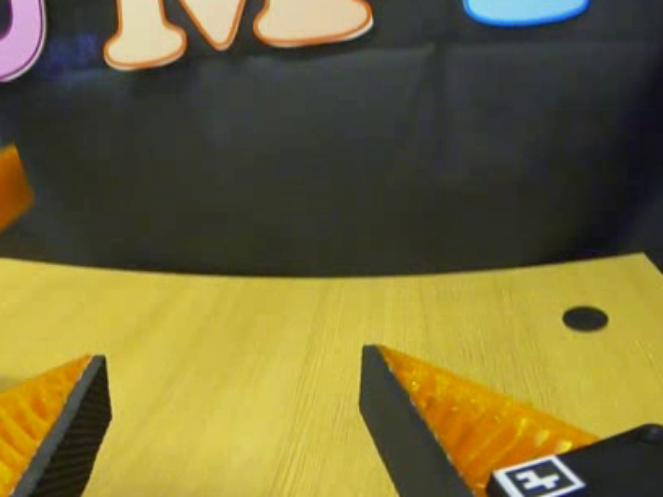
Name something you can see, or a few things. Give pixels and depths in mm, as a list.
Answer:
- yellow wooden desk (260, 380): 498 mm

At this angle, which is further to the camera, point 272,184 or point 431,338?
point 272,184

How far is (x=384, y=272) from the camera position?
73.2 cm

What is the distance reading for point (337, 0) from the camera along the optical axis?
0.56 metres

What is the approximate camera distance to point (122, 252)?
2.474 ft

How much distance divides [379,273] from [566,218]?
27.1cm

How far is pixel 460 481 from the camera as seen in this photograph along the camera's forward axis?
0.10 meters

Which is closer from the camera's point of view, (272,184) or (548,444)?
(548,444)

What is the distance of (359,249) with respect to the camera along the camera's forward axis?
28.24 inches

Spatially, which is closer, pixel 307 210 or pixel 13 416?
pixel 13 416

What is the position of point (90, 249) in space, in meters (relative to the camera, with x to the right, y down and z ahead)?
(-0.363, 0.008, 0.757)

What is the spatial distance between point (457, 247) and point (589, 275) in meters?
0.18

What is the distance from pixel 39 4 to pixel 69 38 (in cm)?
7.6

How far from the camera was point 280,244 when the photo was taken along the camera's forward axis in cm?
72.3

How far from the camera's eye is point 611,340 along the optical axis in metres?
0.51

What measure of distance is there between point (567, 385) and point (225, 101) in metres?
0.53

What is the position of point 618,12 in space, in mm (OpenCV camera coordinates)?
(381, -308, 545)

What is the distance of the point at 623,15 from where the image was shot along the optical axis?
54.6cm
